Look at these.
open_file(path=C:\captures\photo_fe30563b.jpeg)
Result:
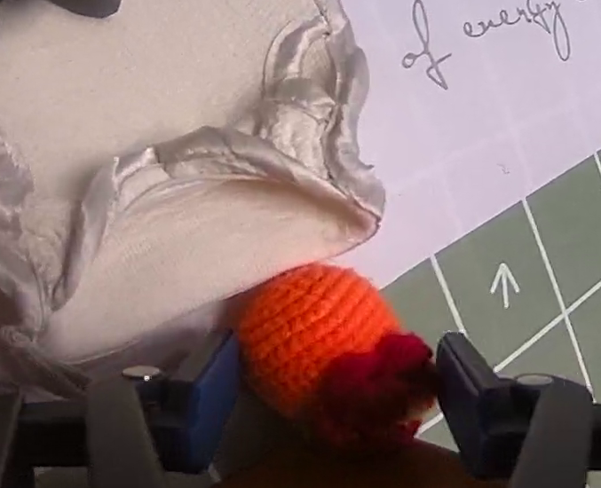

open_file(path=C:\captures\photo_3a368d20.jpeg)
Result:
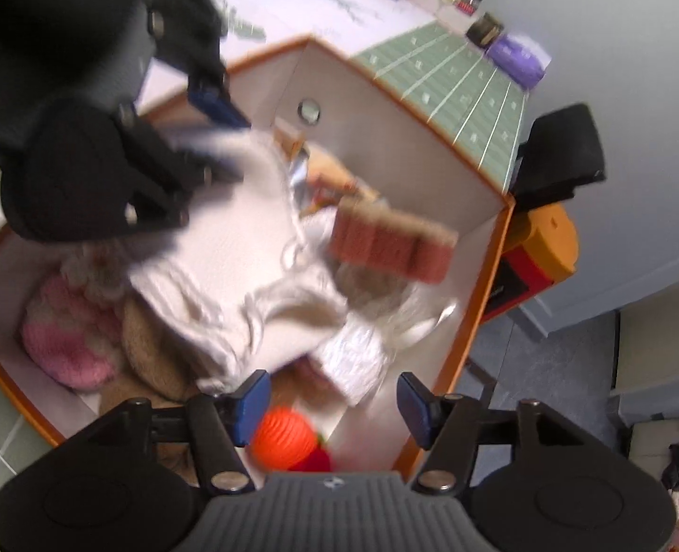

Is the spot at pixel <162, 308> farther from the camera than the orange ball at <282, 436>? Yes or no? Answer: No.
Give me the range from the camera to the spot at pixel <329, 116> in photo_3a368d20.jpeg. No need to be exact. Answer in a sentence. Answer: From the lens, the spot at pixel <329, 116> in photo_3a368d20.jpeg is about 28 cm away.
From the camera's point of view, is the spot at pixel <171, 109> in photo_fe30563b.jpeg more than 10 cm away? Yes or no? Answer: Yes.
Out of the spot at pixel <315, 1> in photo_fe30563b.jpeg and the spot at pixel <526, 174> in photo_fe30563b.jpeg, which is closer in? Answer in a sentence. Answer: Of the spot at pixel <315, 1> in photo_fe30563b.jpeg and the spot at pixel <526, 174> in photo_fe30563b.jpeg, the camera is closer to the spot at pixel <315, 1> in photo_fe30563b.jpeg.
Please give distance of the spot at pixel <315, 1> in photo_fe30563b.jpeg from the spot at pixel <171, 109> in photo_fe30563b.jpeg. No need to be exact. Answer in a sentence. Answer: The spot at pixel <315, 1> in photo_fe30563b.jpeg and the spot at pixel <171, 109> in photo_fe30563b.jpeg are 6 cm apart.
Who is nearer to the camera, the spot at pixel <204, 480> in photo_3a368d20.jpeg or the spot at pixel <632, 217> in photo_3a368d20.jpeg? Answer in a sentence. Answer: Between the spot at pixel <204, 480> in photo_3a368d20.jpeg and the spot at pixel <632, 217> in photo_3a368d20.jpeg, the lens is nearest to the spot at pixel <204, 480> in photo_3a368d20.jpeg.
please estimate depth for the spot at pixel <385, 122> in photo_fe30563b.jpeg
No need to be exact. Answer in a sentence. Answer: The depth of the spot at pixel <385, 122> in photo_fe30563b.jpeg is 20 cm.
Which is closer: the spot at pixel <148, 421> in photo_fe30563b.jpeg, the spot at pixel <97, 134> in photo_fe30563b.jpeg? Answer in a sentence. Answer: When the spot at pixel <148, 421> in photo_fe30563b.jpeg and the spot at pixel <97, 134> in photo_fe30563b.jpeg are compared by distance to the camera, the closer is the spot at pixel <148, 421> in photo_fe30563b.jpeg.
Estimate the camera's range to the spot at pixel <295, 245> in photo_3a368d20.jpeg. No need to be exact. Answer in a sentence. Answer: The distance between the camera and the spot at pixel <295, 245> in photo_3a368d20.jpeg comes out to 21 cm.
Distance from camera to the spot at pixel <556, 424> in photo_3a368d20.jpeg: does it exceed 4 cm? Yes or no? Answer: Yes.
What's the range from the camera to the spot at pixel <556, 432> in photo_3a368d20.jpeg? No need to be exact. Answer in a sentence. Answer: The range from the camera to the spot at pixel <556, 432> in photo_3a368d20.jpeg is 7 cm.
